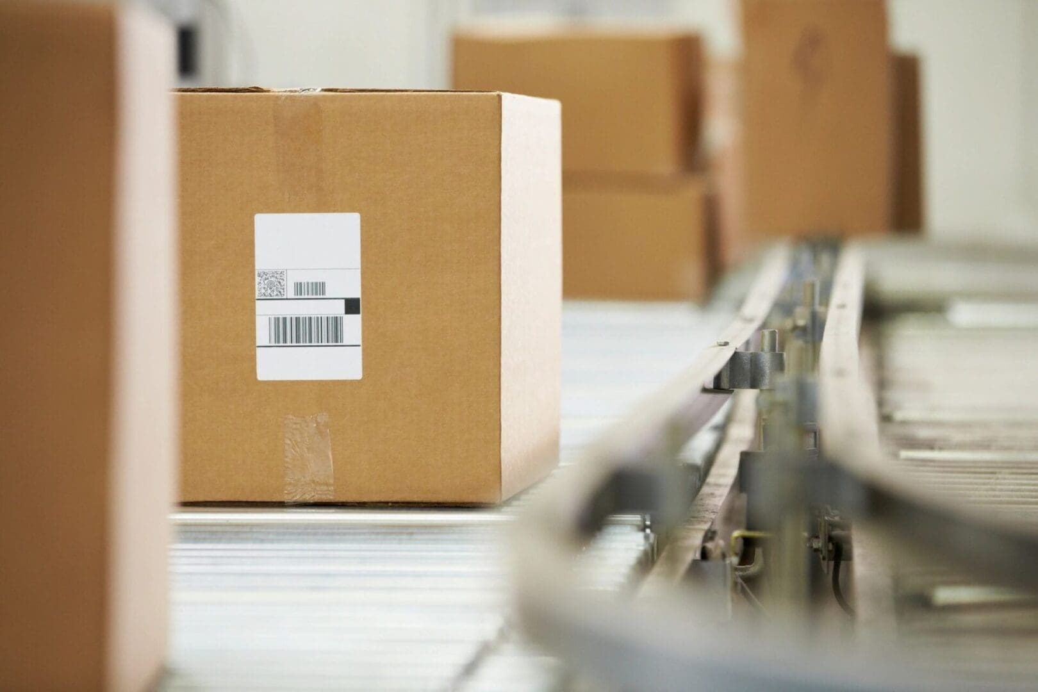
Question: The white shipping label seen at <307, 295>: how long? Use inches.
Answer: Roughly 5.9 inches

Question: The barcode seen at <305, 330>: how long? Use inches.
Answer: Roughly 2.7 inches

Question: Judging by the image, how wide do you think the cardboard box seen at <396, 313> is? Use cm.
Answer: Roughly 34.6 centimeters

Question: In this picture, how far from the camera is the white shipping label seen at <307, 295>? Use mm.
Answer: Roughly 1950 millimeters

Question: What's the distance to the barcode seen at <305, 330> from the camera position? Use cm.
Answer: Roughly 194.8 centimeters

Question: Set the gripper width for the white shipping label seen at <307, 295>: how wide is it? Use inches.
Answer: Roughly 3.7 inches

